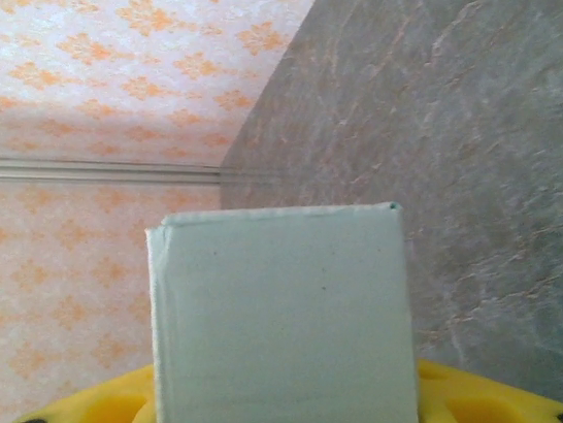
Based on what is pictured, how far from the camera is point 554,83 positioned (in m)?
0.176

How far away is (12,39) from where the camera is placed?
0.439m

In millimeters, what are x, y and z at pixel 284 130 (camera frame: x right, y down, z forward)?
(4, -98, 493)

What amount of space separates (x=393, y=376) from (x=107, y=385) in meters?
0.053

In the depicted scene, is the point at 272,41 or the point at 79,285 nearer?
the point at 272,41

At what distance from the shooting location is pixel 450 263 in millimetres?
235

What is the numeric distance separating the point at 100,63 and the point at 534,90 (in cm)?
46.8

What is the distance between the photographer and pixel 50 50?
45.8cm

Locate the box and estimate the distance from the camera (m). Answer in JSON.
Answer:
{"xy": [283, 326], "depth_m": 0.066}

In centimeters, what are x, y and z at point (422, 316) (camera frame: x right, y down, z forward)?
(9.2, 6.8, 25.8)

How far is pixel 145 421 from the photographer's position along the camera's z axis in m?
0.065

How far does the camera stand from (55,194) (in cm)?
76.1

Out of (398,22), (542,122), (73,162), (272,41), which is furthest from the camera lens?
(73,162)

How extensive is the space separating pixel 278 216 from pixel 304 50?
40.7 centimetres

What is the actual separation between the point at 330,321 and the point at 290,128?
424 millimetres

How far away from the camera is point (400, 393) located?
0.066 meters

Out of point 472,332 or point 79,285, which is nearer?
point 472,332

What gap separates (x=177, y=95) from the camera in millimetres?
571
